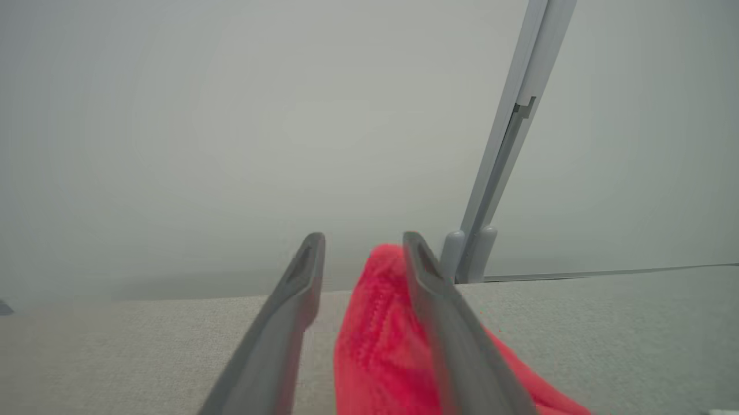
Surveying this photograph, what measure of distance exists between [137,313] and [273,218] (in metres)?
0.220

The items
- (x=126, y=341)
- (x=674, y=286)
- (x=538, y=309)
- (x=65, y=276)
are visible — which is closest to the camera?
(x=126, y=341)

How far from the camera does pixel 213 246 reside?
18.11 inches

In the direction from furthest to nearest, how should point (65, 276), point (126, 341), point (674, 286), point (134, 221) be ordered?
point (65, 276)
point (134, 221)
point (674, 286)
point (126, 341)

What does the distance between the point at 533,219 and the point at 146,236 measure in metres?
0.661

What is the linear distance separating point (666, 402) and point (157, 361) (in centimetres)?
38.0

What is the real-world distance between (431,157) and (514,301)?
0.230m

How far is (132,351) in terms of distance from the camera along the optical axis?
0.706 ft

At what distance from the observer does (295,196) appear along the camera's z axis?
425 mm

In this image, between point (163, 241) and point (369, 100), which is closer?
point (369, 100)

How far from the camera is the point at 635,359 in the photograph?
8.69 inches

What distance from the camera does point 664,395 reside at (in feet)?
0.645

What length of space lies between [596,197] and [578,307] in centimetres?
34.5

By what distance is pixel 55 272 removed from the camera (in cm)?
45.7

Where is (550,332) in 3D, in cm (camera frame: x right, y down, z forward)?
(15.6, 9.7, 24.2)

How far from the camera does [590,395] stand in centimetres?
19.7

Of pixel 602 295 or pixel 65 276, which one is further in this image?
pixel 65 276

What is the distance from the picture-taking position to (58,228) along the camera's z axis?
412 mm

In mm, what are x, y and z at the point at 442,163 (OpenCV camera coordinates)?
(111, -85, 432)

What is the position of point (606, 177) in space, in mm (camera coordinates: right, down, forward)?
(414, -75, 485)

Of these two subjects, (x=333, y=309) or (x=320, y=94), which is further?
(x=320, y=94)

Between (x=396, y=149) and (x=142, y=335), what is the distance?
0.345m

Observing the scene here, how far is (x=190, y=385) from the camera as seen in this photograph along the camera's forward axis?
0.644 feet
